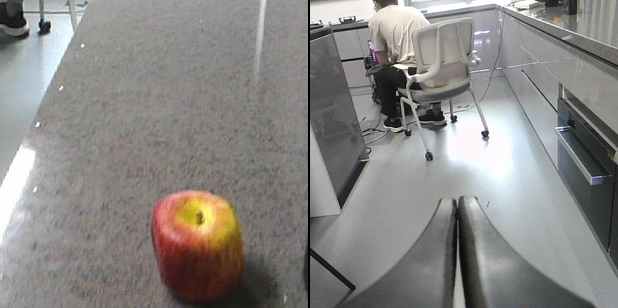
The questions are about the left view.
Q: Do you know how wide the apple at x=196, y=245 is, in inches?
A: Probably around 2.4 inches.
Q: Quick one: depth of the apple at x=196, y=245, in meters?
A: I'd say 0.438 meters.
